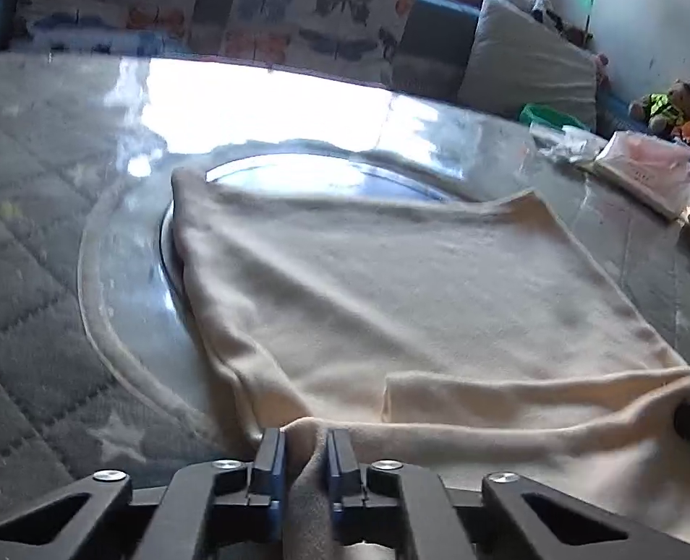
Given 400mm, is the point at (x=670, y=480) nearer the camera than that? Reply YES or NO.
YES
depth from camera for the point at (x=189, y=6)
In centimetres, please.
156.7cm
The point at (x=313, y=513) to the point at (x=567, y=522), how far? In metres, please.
0.088m
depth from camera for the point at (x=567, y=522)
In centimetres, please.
8.0cm
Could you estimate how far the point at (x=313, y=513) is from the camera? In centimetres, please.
14.8cm
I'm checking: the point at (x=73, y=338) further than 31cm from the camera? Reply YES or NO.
NO
